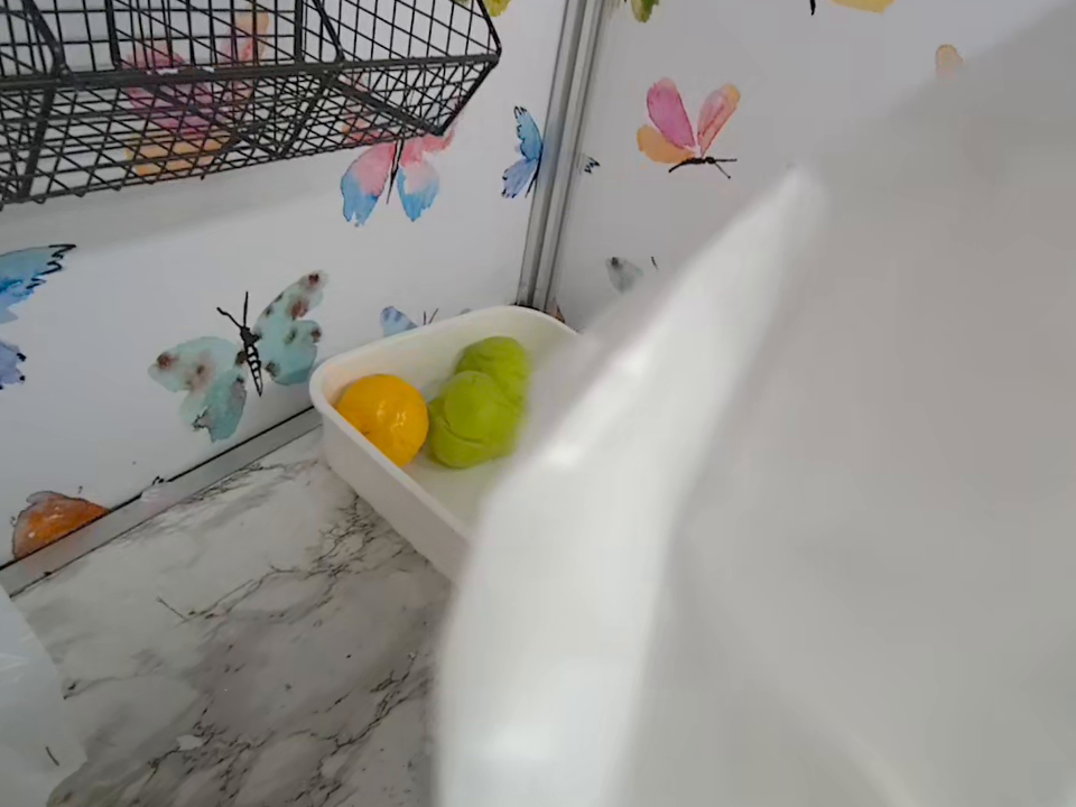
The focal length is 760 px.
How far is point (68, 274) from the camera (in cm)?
43.6
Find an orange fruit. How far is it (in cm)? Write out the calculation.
Location: (385, 409)
Edges: (355, 381), (423, 444)
Apparent size = √((423 - 355)² + (444 - 381)²) = 93 px
Physical size ≈ 6.4 cm
Depth = focal length · physical size / apparent size = 760 · 6.4 / 93 = 52.3 cm
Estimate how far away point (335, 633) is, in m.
0.469
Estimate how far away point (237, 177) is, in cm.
50.8
